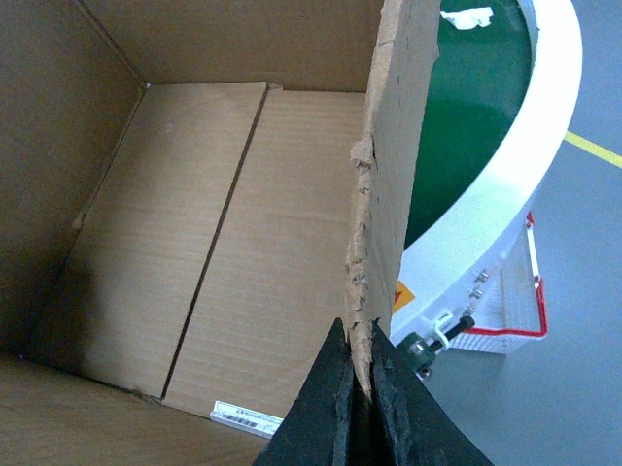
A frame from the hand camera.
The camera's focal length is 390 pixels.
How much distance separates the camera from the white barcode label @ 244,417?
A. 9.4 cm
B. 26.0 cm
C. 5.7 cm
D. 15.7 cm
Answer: B.
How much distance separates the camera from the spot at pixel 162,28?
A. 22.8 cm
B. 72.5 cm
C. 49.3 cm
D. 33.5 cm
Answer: D.
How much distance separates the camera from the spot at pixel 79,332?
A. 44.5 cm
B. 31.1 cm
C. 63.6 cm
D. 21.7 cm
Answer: B.
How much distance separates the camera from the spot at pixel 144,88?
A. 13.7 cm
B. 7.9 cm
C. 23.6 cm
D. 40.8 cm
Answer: D.
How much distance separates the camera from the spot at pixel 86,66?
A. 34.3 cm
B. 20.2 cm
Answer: A.
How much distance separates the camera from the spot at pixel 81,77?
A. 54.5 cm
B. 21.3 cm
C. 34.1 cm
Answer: C.
